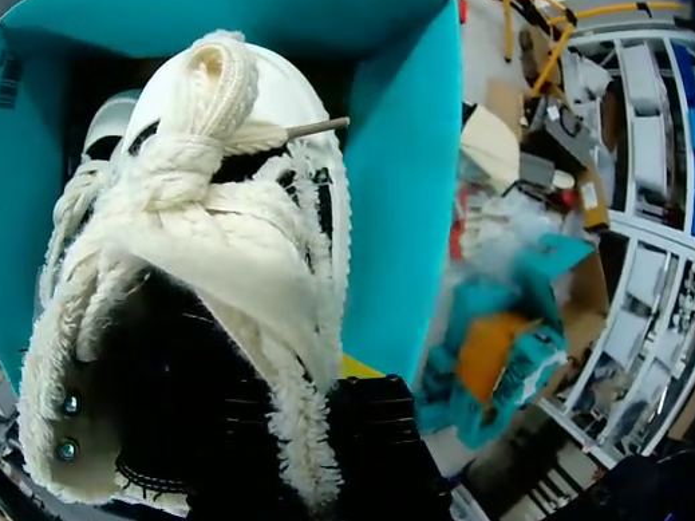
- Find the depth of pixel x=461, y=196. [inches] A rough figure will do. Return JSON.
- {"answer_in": 41}
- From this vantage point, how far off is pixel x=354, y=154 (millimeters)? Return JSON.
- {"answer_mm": 209}
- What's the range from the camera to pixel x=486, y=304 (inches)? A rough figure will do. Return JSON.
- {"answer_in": 46}
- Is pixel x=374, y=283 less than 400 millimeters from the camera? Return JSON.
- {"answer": true}
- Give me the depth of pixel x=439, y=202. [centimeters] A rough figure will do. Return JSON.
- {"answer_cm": 13}
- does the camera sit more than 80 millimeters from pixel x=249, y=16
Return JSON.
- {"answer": true}
